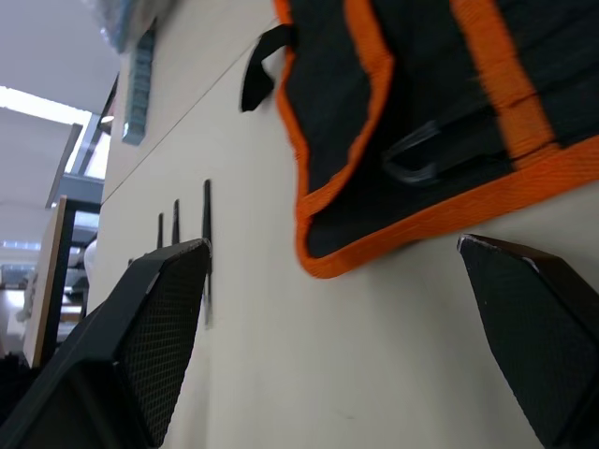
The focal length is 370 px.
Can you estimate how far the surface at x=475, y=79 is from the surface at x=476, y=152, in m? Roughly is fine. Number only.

0.02

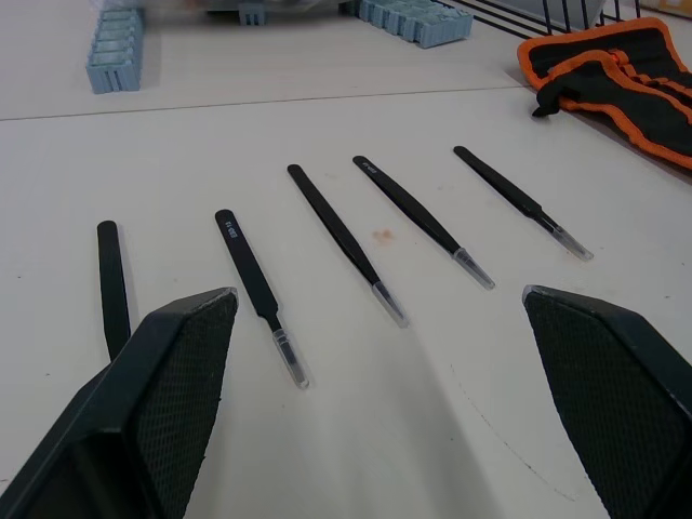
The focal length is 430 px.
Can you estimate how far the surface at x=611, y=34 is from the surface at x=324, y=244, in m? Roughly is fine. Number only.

0.34

